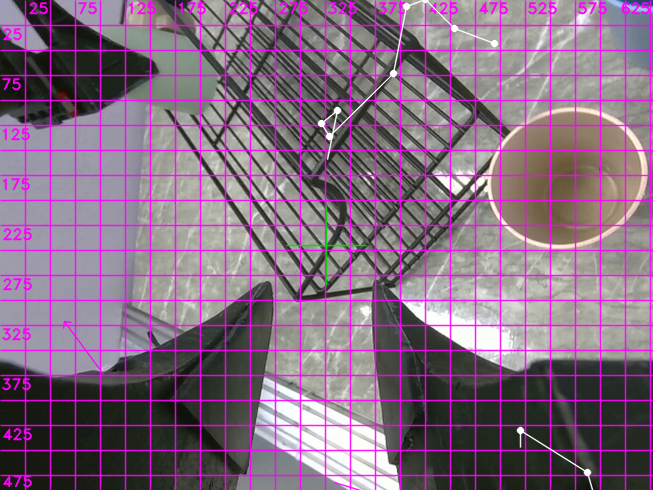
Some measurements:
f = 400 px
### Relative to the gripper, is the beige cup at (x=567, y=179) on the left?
nope

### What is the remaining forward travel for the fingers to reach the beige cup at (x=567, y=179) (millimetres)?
191 millimeters

